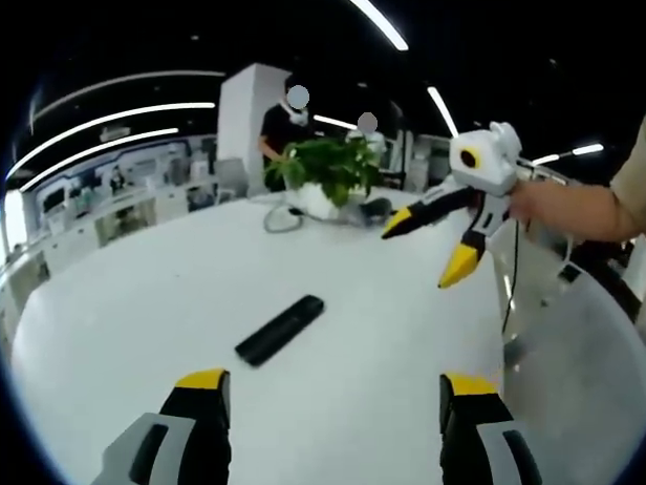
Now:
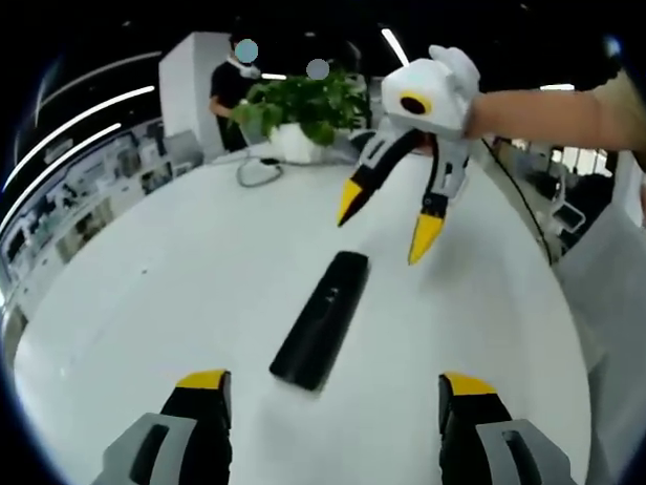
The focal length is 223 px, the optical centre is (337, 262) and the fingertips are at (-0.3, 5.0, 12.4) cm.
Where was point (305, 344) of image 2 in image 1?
[263, 341]
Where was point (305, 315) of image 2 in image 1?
[270, 326]
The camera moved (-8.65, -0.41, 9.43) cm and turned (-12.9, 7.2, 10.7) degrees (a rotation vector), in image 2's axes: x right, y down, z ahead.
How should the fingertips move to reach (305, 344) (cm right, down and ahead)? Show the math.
Same point in image 1: (263, 341)
Lens distortion: too large to triangulate
Depth ~ 16.3 cm
Right of the camera ~ -2.4 cm
Down from the camera ~ 6.3 cm
From the fingertips = (right, down, depth) - fingertips = (-2.4, 6.3, 16.3) - (-0.3, 5.0, 12.4) = (-2.1, 1.3, 3.9) cm
Would the fingertips close on that exact spot? no
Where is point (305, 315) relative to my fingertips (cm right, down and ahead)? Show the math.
Same point in image 1: (270, 326)
Lens distortion: too large to triangulate
Depth ~ 18.5 cm
Right of the camera = (x - centre x) * depth / focal length = (305 - 337) * 18.5 / 223 = -2.7 cm
Down from the camera = (y - centre y) * depth / focal length = (315 - 262) * 18.5 / 223 = 4.4 cm
From the fingertips = (right, down, depth) - fingertips = (-2.7, 4.4, 18.5) - (-0.3, 5.0, 12.4) = (-2.4, -0.6, 6.1) cm
Would the fingertips close on that exact spot? no
